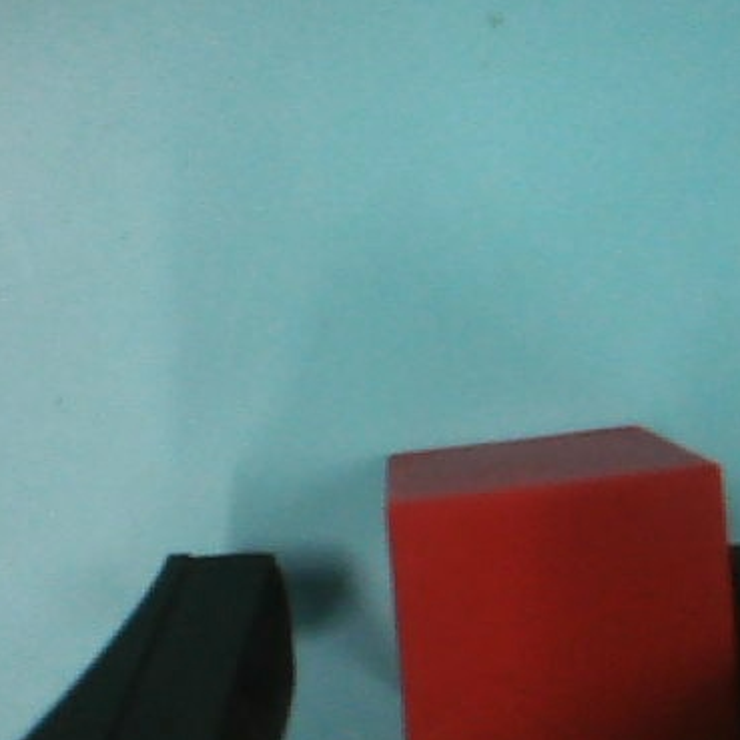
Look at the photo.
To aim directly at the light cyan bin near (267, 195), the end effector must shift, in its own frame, up.
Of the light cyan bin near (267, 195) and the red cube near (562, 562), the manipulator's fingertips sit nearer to the red cube.
